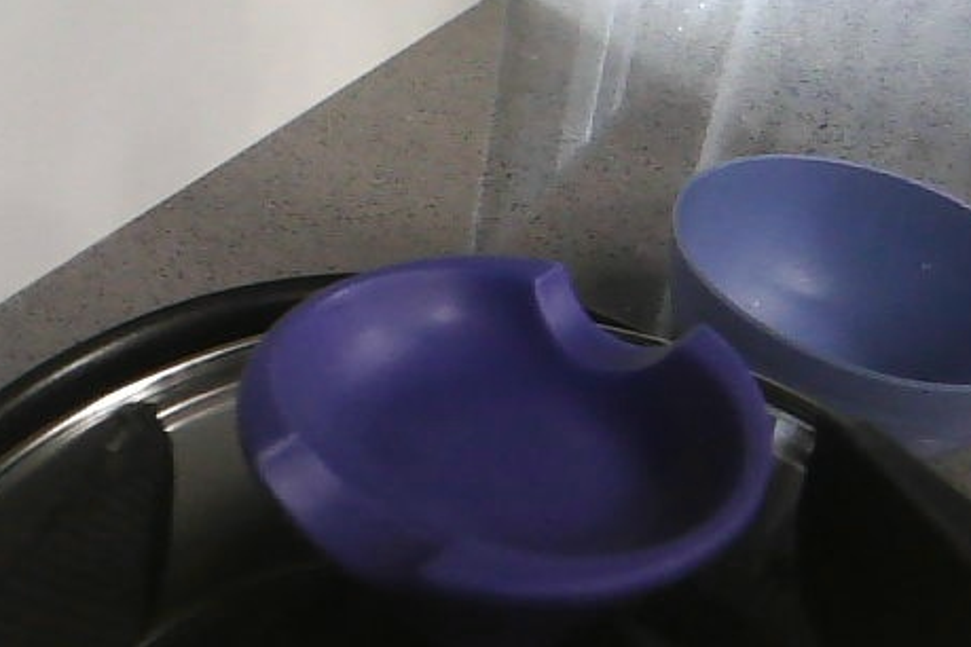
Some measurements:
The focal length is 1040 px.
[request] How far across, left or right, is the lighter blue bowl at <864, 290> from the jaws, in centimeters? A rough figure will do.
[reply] right by 16 centimeters
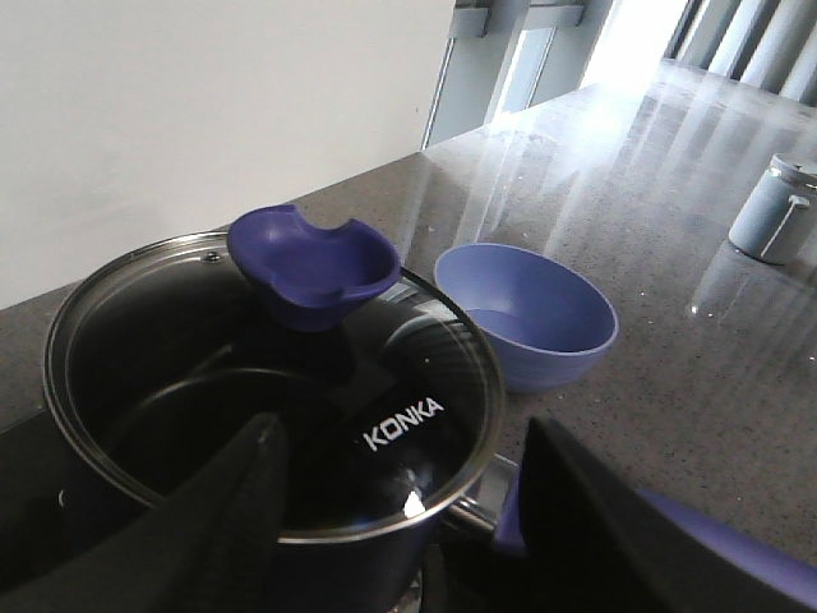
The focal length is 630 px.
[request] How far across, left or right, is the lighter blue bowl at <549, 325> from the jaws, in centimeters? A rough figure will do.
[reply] right by 13 centimeters
